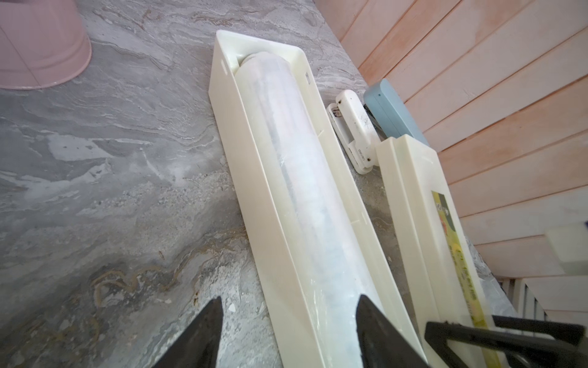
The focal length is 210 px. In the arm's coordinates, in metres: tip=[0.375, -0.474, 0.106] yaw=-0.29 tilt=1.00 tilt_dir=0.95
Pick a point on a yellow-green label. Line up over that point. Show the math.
Yellow-green label: at (474, 307)
Going straight down, the gripper lands at: (239, 300)
Offset right in the image: about 0.185 m
Offset up in the image: about -0.005 m
Image right, in the arm's axes = (cos(yaw), sin(yaw)) = (cos(-0.29), sin(-0.29)) = (0.958, -0.286)
Image up, in the arm's axes = (-sin(yaw), cos(yaw)) = (0.286, 0.958)
Move = offset right * image right + offset up * image up = 0.185 * (0.958, -0.286) + (-0.005) * (0.286, 0.958) = (0.176, -0.058) m
Goal = tip + move = (0.375, -0.474) + (0.176, -0.058) = (0.551, -0.532) m
Distance to move = sqrt(0.176^2 + (-0.058)^2) = 0.185 m
Lined up to begin with (within 0.02 m)? 0.185 >= 0.02, so no
